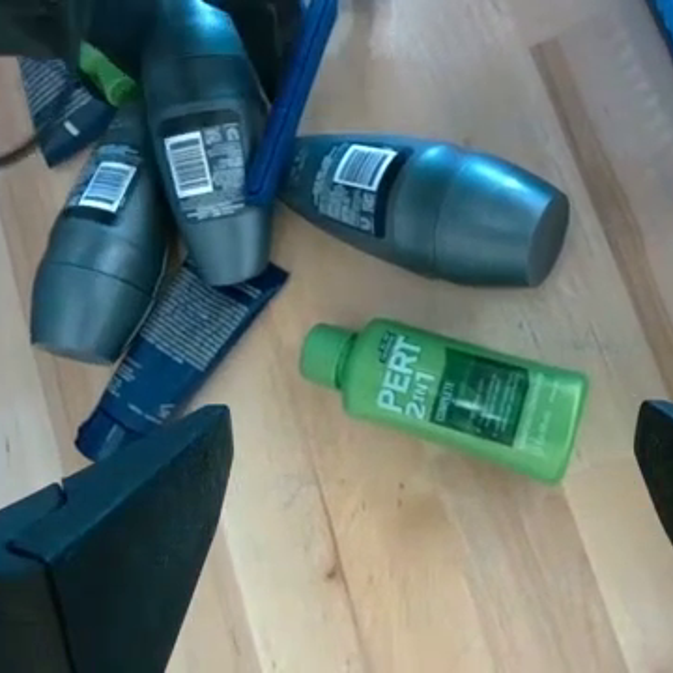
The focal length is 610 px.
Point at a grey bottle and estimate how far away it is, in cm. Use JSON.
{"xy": [429, 204], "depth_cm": 19.4}
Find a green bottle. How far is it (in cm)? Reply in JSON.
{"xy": [488, 402], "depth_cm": 19.7}
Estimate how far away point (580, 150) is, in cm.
22.3
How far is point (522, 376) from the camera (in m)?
0.196
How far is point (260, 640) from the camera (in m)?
0.241
